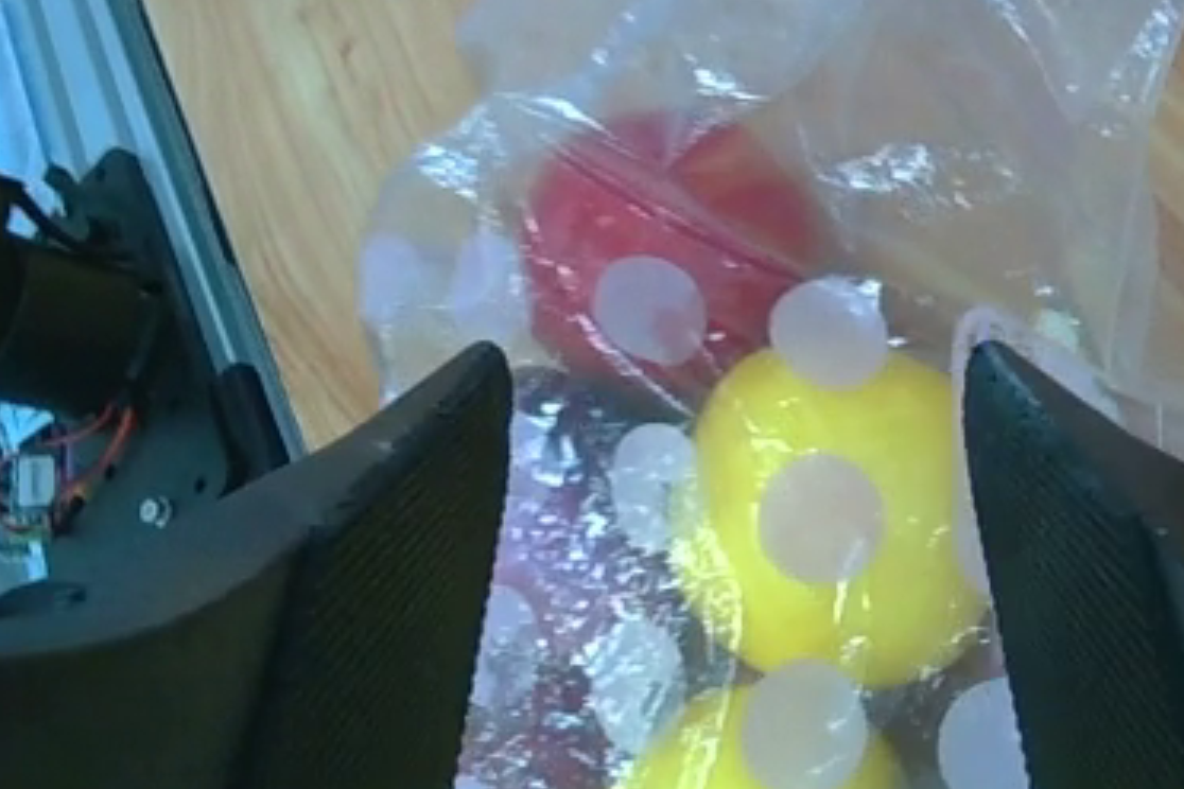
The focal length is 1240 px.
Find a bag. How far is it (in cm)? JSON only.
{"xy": [819, 52], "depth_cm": 23.8}
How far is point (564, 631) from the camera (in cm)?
26.1
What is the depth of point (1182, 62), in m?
0.322
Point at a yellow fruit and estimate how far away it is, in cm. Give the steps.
Pixel: (813, 539)
Edge pixels: (827, 655), (834, 388)
Apparent size = sqrt((834 - 827)**2 + (655 - 388)**2) = 267 px
True size ~ 5.3 cm
Depth = focal length * true size / apparent size = 1240 * 5.3 / 267 = 24.6 cm
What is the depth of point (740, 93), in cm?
25.5
